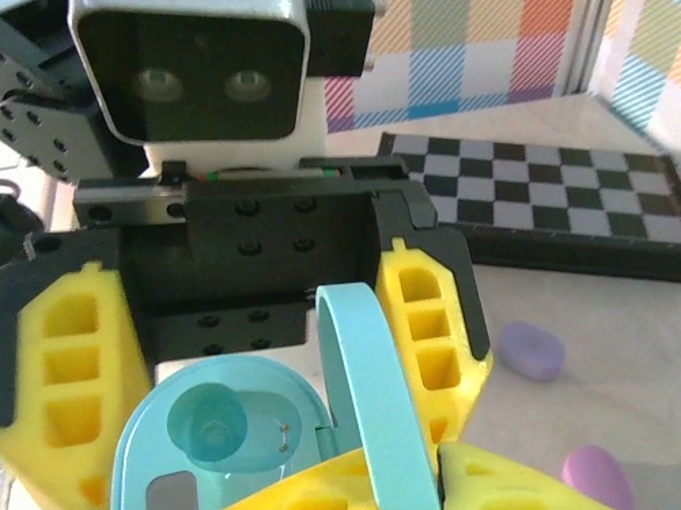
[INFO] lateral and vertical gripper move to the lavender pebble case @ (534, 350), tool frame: right 10.6 cm; down 19.1 cm
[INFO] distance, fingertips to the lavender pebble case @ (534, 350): 38.2 cm
